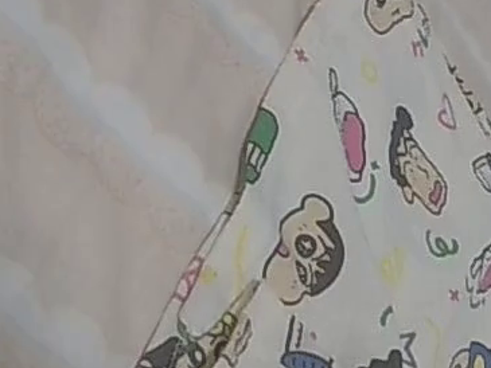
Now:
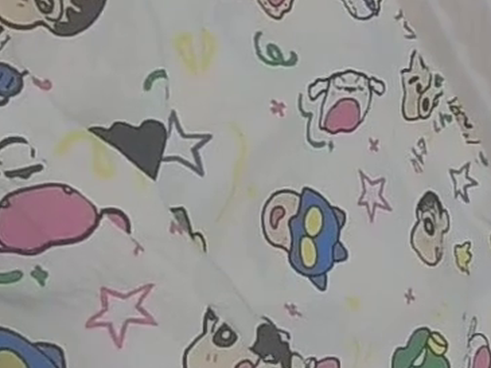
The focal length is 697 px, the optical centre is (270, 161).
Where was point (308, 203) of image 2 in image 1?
[474, 353]
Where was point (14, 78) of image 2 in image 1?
[324, 365]
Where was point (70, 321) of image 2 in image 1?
out of view
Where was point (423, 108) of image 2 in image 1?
out of view
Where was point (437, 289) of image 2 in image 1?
out of view
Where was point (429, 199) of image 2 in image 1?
out of view
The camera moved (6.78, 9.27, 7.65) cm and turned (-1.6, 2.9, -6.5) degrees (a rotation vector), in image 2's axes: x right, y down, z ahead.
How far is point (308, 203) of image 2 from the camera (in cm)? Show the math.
Match in image 1: (474, 353)
Lens distortion: too large to triangulate
Depth by eye ≈ 31.8 cm
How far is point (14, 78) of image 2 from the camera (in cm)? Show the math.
Match in image 1: (324, 365)
Lens distortion: too large to triangulate
Depth by eye ≈ 18.6 cm
